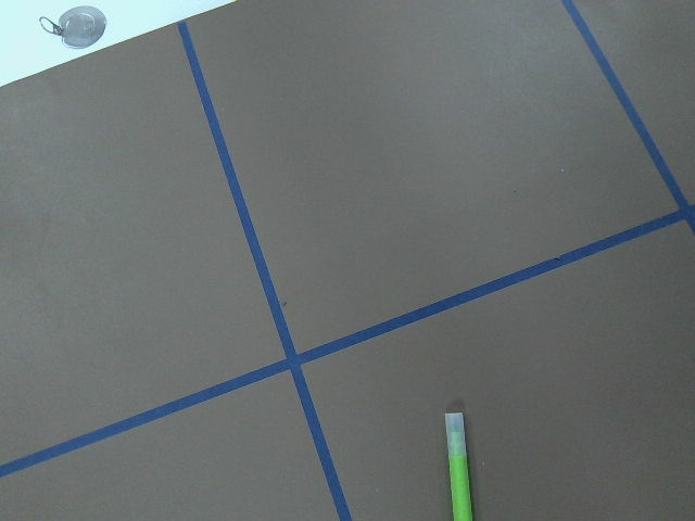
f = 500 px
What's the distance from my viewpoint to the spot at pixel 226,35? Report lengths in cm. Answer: about 55.9 cm
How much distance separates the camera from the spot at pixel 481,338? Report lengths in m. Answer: about 0.469 m
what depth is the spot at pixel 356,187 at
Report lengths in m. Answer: about 0.510 m
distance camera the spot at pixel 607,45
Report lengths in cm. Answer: about 53.0 cm
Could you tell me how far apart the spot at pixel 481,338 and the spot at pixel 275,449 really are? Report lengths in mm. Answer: about 215 mm
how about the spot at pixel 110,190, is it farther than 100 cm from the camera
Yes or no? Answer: no
